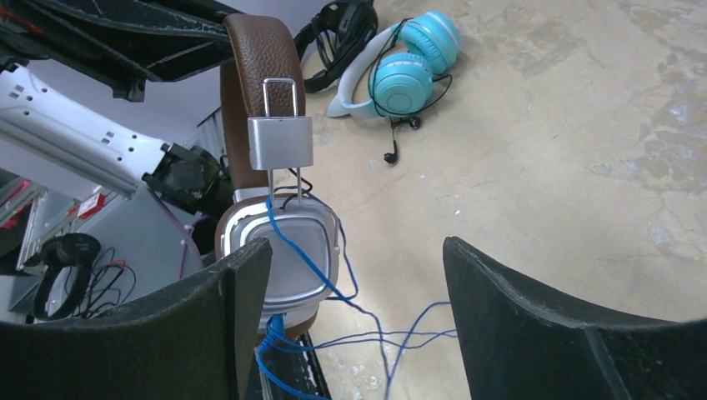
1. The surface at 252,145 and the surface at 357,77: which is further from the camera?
the surface at 357,77
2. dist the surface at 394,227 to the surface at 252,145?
~29.5 centimetres
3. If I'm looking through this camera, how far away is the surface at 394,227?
~45.2 centimetres
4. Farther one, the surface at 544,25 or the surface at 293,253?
the surface at 544,25
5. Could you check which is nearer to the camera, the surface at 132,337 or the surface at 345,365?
the surface at 132,337
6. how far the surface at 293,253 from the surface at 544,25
~47.8 centimetres
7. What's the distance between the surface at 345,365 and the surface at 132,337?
~38.0 centimetres
